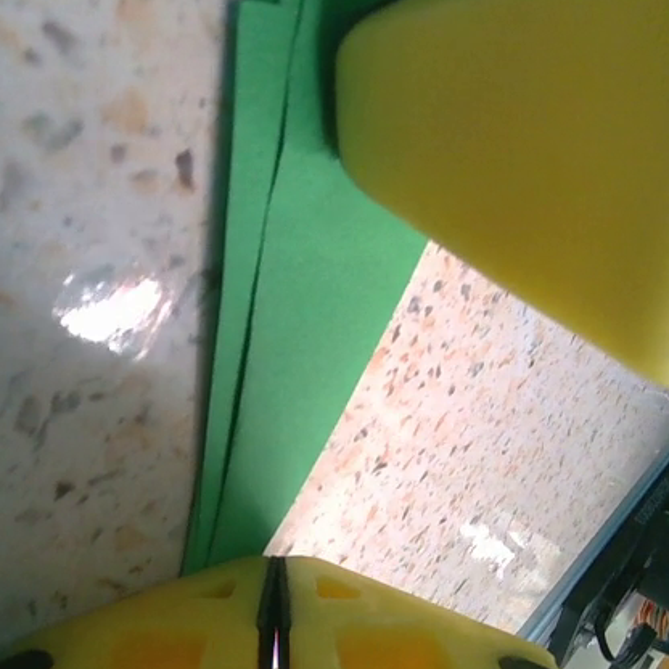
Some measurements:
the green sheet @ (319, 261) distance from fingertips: 5 centimetres
